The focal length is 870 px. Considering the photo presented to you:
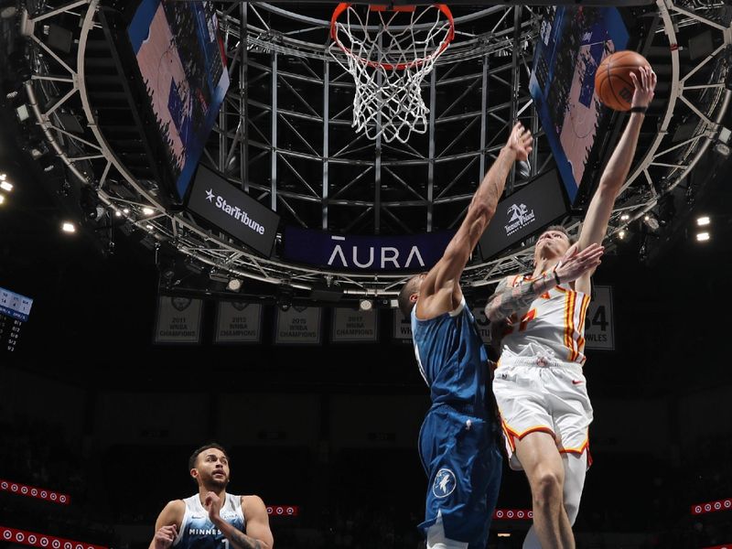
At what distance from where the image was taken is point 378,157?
50.1 ft

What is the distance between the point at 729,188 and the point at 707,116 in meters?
5.54

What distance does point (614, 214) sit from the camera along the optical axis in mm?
12570

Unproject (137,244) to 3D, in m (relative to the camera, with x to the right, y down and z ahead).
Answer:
(-4.31, -0.56, 16.45)

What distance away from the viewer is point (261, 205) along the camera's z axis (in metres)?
13.4

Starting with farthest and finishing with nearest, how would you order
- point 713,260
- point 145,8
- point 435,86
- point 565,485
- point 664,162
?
point 713,260 → point 435,86 → point 664,162 → point 145,8 → point 565,485

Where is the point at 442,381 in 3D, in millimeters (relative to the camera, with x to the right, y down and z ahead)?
(366, 511, 4180)

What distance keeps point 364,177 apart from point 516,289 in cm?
1393

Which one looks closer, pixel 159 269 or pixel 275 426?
pixel 159 269

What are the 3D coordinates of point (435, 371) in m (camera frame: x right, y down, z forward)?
(0.34, 0.47, 4.26)

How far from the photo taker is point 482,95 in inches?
593

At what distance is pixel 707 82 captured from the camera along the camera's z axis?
10.7 m

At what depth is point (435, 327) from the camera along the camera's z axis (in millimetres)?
4250

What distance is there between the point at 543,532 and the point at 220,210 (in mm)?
9447

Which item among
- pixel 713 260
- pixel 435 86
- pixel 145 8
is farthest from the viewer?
pixel 713 260

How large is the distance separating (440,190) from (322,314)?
376 cm

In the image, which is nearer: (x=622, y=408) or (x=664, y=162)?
(x=664, y=162)

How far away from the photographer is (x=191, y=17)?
10.9 meters

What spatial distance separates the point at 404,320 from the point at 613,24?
343 inches

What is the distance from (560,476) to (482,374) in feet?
2.20

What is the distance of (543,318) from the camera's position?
424 centimetres

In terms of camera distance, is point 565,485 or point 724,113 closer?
point 565,485

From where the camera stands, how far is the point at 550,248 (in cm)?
450
